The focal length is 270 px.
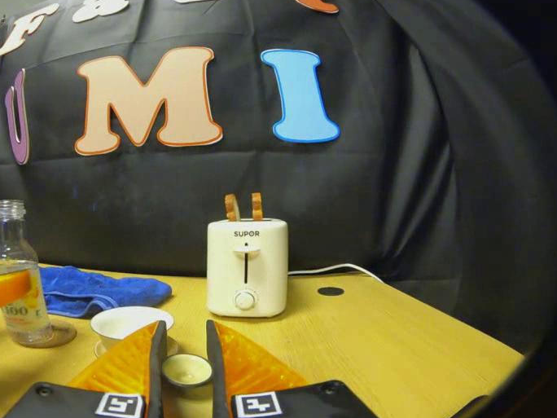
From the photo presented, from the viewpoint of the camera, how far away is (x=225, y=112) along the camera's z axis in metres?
0.574

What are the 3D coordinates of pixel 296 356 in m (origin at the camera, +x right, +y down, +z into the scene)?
(0.039, 0.199, 0.272)

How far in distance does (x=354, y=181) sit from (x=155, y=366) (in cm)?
60.8

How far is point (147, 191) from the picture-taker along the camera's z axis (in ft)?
1.825

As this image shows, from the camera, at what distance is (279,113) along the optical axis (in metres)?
0.597

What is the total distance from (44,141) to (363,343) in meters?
0.872

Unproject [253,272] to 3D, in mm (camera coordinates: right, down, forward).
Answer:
(-33, 106, 372)

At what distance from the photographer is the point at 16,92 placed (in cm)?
37.7

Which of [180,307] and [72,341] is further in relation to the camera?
[180,307]

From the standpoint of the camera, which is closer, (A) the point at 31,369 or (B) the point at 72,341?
(A) the point at 31,369

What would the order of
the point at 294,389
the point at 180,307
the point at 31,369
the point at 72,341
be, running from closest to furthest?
the point at 294,389
the point at 31,369
the point at 72,341
the point at 180,307

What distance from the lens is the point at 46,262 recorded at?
0.526 meters

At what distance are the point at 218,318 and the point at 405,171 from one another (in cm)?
58.6

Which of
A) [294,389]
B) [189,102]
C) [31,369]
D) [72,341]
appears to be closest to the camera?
[294,389]

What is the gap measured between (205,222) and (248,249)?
0.267 meters

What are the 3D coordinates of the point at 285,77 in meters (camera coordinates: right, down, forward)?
(0.045, -0.379, 0.595)

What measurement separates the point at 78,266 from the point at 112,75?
2.066 ft

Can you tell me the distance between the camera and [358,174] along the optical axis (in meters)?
0.620

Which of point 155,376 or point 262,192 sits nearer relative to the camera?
point 155,376

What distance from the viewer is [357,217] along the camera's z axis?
2.068ft

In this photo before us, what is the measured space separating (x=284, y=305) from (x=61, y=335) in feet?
1.104

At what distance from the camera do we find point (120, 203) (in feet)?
1.795

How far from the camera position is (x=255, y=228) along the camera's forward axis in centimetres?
37.5
